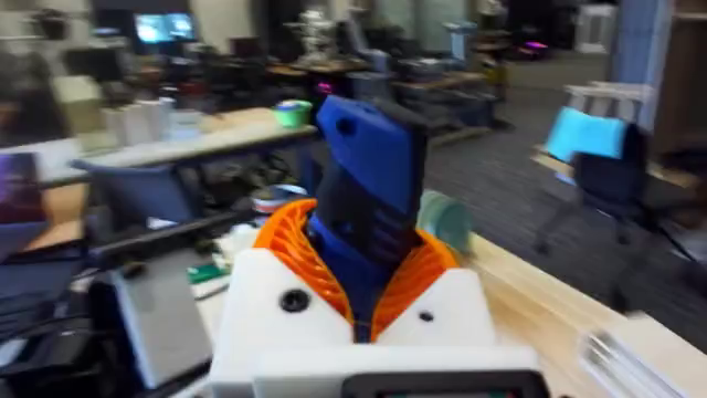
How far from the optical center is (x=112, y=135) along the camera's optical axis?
2072 millimetres

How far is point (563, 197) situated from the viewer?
3134 mm

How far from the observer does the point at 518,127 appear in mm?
5235

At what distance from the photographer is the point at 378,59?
13.555 ft

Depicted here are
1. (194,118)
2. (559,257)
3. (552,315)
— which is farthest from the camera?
(559,257)

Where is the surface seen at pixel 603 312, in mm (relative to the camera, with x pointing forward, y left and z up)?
(665, -404, -197)

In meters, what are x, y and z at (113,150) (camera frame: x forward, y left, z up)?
(2.080, 1.263, 0.218)

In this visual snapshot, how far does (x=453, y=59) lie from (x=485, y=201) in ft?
6.49

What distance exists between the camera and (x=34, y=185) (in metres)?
1.41

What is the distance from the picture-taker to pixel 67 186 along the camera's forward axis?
1759mm

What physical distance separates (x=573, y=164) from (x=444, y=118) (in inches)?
113.57

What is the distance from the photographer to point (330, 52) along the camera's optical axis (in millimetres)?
4816

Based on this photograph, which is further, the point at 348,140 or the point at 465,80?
the point at 465,80

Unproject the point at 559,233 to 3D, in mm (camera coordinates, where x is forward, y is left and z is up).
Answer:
(2710, -1348, -272)

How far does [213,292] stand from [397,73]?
3934 mm

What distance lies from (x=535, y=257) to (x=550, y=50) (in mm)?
4965

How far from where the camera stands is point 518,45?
245.20 inches

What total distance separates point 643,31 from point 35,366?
4.08 metres

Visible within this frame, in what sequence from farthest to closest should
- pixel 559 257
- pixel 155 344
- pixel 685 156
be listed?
pixel 685 156, pixel 559 257, pixel 155 344

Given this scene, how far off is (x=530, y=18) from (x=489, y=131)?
2256 millimetres

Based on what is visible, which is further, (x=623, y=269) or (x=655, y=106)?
(x=655, y=106)

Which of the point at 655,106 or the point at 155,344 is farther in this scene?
the point at 655,106

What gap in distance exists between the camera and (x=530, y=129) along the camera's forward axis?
5.09 meters
